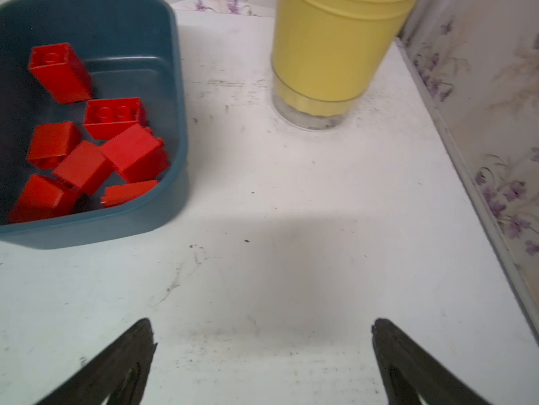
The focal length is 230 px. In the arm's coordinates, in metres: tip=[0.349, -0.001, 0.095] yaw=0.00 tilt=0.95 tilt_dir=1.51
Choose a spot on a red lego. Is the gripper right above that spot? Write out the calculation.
Red lego: pixel (56, 66)
Spot straight below the gripper: (250, 328)
Error right in the picture ≈ -0.187 m
Error up in the picture ≈ 0.207 m
Picture right, in the arm's axes = (cos(yaw), sin(yaw)) = (cos(0.00), sin(0.00)) = (1.000, 0.000)
Picture up, in the arm's axes = (-sin(yaw), cos(yaw)) = (0.000, 1.000)
Move = error right × picture right + error up × picture up = -0.187 × (1.000, 0.000) + 0.207 × (0.000, 1.000) = (-0.187, 0.207) m
Target = tip + move = (0.349, -0.001) + (-0.187, 0.207) = (0.162, 0.206) m
Distance to move = √((-0.187)² + 0.207²) = 0.279 m
Lined up (within 0.02 m)? 0.279 ≥ 0.02, so no
